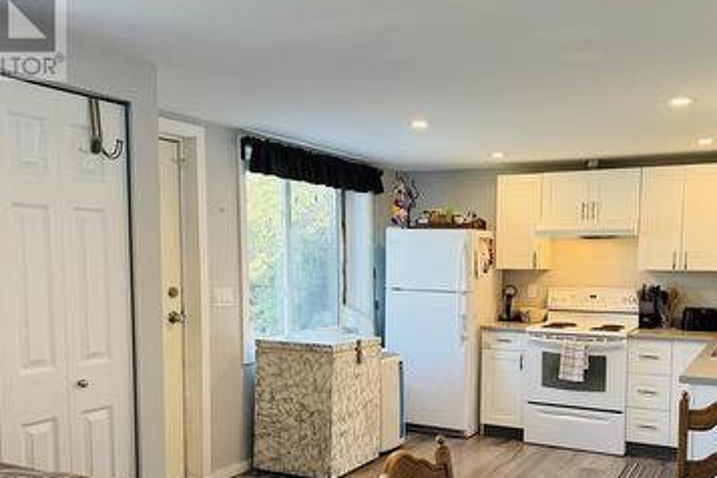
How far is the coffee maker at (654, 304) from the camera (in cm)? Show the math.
Edge pixels: (653, 284), (653, 328)
Real size ≈ 34.9 cm
Apparent size = 328 - 284 = 44 px
Focal length ≈ 680 px
Depth = focal length * real size / apparent size = 680 * 34.9 / 44 = 539.4 cm
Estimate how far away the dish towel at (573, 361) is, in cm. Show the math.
Edge pixels: (573, 340), (573, 382)
Real size ≈ 30.9 cm
Apparent size = 382 - 340 = 42 px
Depth = focal length * real size / apparent size = 680 * 30.9 / 42 = 500.3 cm
